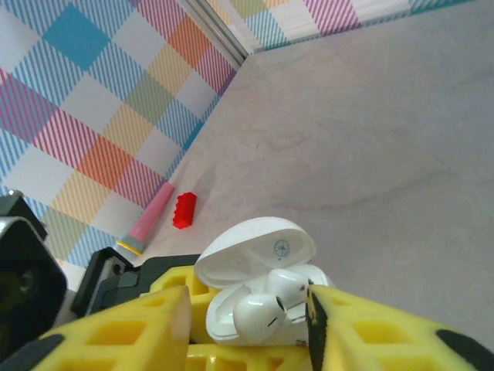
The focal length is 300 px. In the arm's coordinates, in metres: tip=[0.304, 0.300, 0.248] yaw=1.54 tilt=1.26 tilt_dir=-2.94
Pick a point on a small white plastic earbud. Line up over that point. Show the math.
Small white plastic earbud: at (259, 314)
Spot straight below the gripper: (258, 306)
Gap right in the image ≈ 0.000 m
Gap up in the image ≈ -0.002 m
Image right, in the arm's axes = (cos(yaw), sin(yaw)) = (cos(1.54), sin(1.54)) = (0.031, 1.000)
Image up, in the arm's axes = (-sin(yaw), cos(yaw)) = (-1.000, 0.031)
Move = gap right × image right + gap up × image up = 0.000 × (0.031, 1.000) + (-0.002) × (-1.000, 0.031) = (0.002, 0.000) m
Goal = tip + move = (0.304, 0.300) + (0.002, 0.000) = (0.306, 0.300) m
Length of the move = √(0.002² + 0.000²) = 0.002 m
Lined up already (within 0.02 m)? 0.002 < 0.02, so yes
